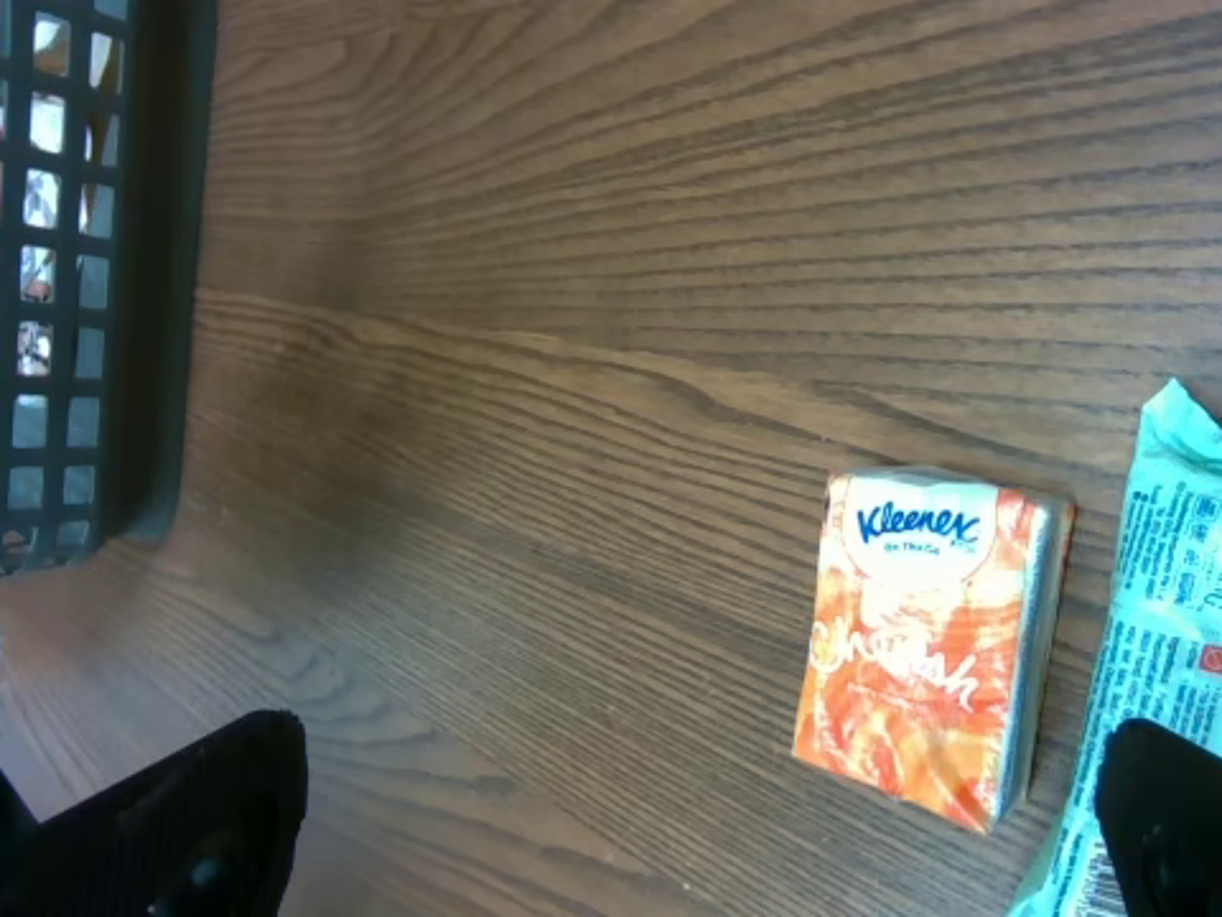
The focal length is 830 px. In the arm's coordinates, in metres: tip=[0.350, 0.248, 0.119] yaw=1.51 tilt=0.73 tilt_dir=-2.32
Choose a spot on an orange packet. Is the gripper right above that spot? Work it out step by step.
Orange packet: at (945, 543)
Spot straight below the gripper: (975, 622)
Offset right in the image ≈ -0.006 m
Offset up in the image ≈ 0.017 m
Image right, in the arm's axes = (cos(yaw), sin(yaw)) = (cos(1.51), sin(1.51)) = (0.061, 0.998)
Image up, in the arm's axes = (-sin(yaw), cos(yaw)) = (-0.998, 0.061)
Move = offset right * image right + offset up * image up = -0.006 * (0.061, 0.998) + 0.017 * (-0.998, 0.061) = (-0.017, -0.005) m
Goal = tip + move = (0.350, 0.248) + (-0.017, -0.005) = (0.333, 0.243) m
Distance to move = sqrt((-0.017)^2 + (-0.005)^2) = 0.018 m
Lined up (within 0.02 m)? 0.018 < 0.02, so yes
